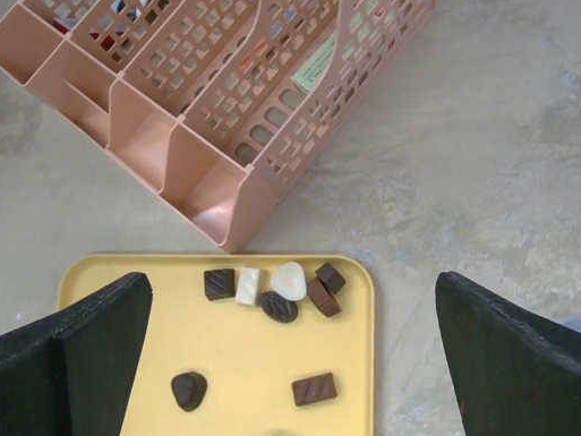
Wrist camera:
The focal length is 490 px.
Input: sideways offset the chocolate near column 316, row 390 vs gripper
Measure in centimeters. Don't use digits.
Output: right two centimetres
Input: How far forward must the end effector still travel before its fingertips come level with the yellow tray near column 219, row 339 in centimeters? Don't use digits.
Output: twelve centimetres
Input: tcp to the chocolate near column 316, row 390 along the approach axis, how far
Measure in centimeters. Don't use digits.
Output: seven centimetres
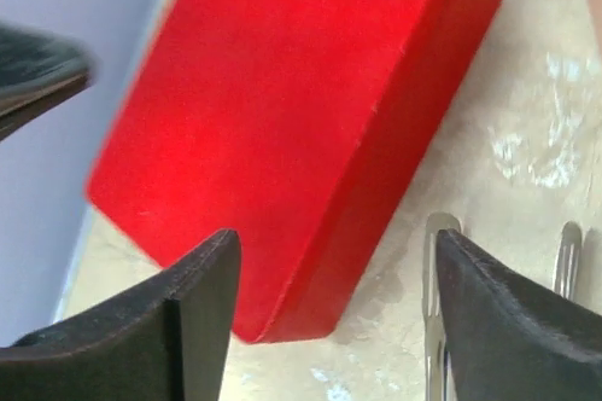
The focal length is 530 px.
Input: sideways offset the red box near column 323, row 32 vs gripper
Measure in centimeters. Don't use digits.
Output: left one centimetre
Input: How far forward must the end effector still travel before its fingertips come level with the red box in centimeters? Don't use digits.
Output: seventeen centimetres
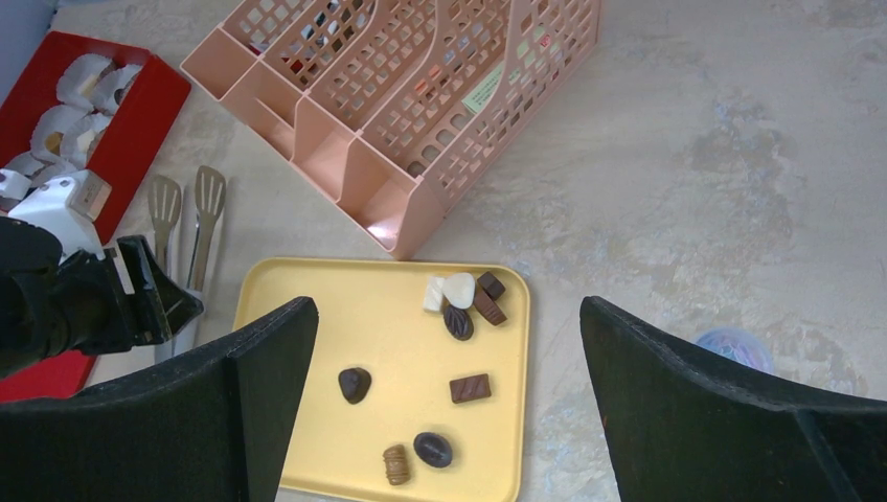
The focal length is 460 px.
Input: sideways offset the yellow tray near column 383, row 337 vs gripper
Measure in centimeters. Don't use digits.
Output: left seven centimetres
Input: How far forward must the end effector still travel before its fingertips come level with the chocolate near column 470, row 389 in centimeters? Don't use digits.
Output: eight centimetres
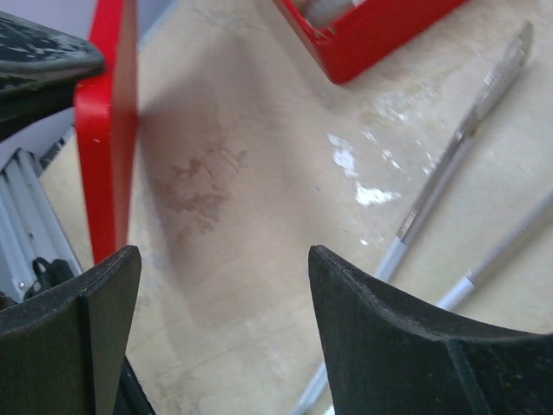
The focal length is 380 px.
Input: sideways offset the red box near column 375, row 28 vs gripper
Measure in centimeters. Don't use digits.
Output: right ten centimetres
Input: How far forward must the end effector still travel before its fingertips come level with the red box near column 375, row 28 in centimeters? Don't use digits.
Output: eighteen centimetres
